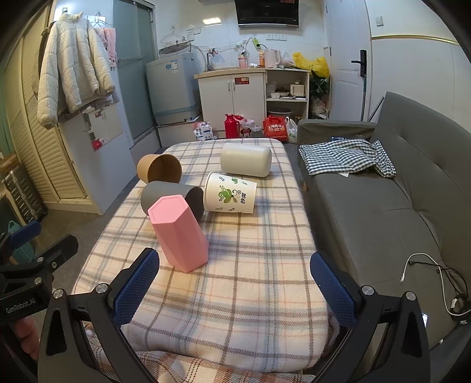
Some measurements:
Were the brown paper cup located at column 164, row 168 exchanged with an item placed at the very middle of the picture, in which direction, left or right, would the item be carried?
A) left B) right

A) left

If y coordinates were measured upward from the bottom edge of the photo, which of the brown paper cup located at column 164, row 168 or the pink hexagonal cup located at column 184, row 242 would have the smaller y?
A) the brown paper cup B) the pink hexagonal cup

B) the pink hexagonal cup

